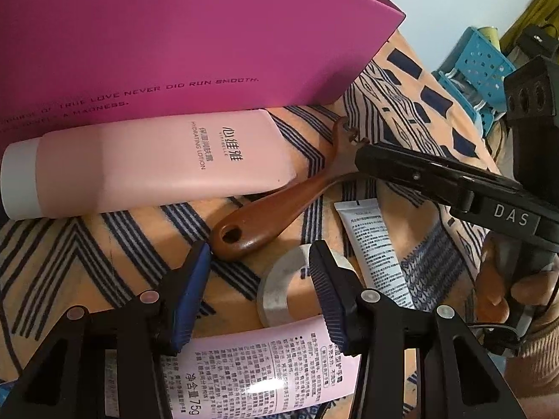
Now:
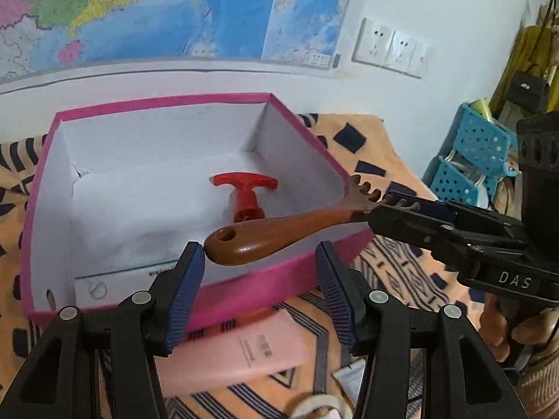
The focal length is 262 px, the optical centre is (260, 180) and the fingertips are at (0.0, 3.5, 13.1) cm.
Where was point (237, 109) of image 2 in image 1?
out of view
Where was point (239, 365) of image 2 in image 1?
[185, 166]
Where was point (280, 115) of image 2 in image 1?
out of view
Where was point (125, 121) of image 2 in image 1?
out of view
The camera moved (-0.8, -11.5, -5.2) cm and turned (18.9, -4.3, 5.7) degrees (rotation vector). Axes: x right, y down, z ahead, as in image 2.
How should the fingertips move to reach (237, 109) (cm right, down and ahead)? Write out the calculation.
Same point in image 1: out of view, so can't triangulate
Depth by eye ≈ 34.7 cm
Right of the camera ≈ -3.2 cm
Down from the camera ≈ -9.7 cm
Offset = (right, down, depth) − fingertips = (-3.2, -9.7, 34.7) − (0.0, 3.5, 13.1) = (-3.2, -13.2, 21.6) cm
Between the fingers? no
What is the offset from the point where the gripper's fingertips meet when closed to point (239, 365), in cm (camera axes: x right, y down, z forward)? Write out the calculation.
Same point in image 1: (185, 166)
Lens distortion: too large to triangulate
Depth by eye ≈ 17.5 cm
Right of the camera ≈ -1.8 cm
Down from the camera ≈ 15.3 cm
Offset = (right, down, depth) − fingertips = (-1.8, 15.3, 17.5) − (0.0, 3.5, 13.1) = (-1.8, 11.8, 4.4) cm
Between the fingers? no
